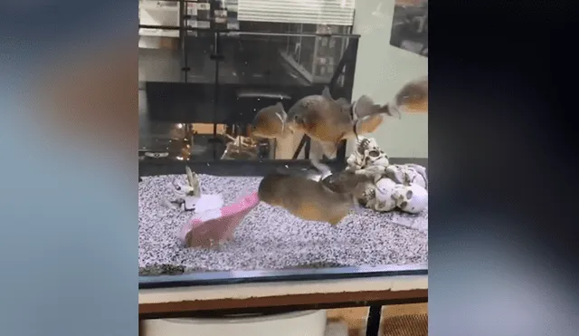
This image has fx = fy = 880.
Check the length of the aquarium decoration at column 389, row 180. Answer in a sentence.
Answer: Along its longest axis, the aquarium decoration at column 389, row 180 measures 200 mm.
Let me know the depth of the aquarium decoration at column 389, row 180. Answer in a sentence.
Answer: The camera is separated from the aquarium decoration at column 389, row 180 by 1961 mm.
